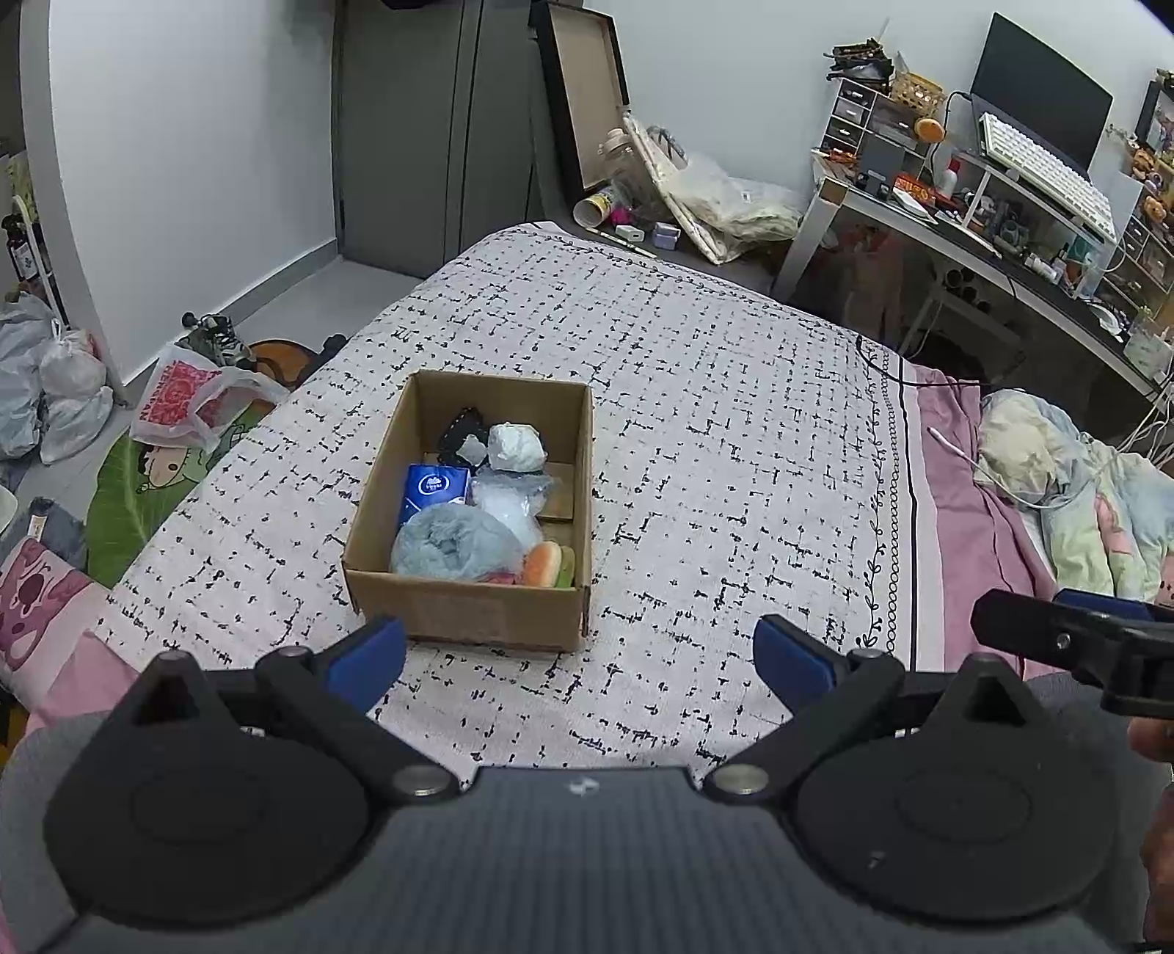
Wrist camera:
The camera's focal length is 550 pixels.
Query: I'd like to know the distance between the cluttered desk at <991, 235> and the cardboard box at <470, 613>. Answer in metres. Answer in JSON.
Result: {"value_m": 1.187}
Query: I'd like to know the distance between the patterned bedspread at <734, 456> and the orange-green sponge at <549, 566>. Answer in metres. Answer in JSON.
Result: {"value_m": 0.261}
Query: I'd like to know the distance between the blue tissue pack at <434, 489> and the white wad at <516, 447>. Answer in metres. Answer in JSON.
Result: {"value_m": 0.075}
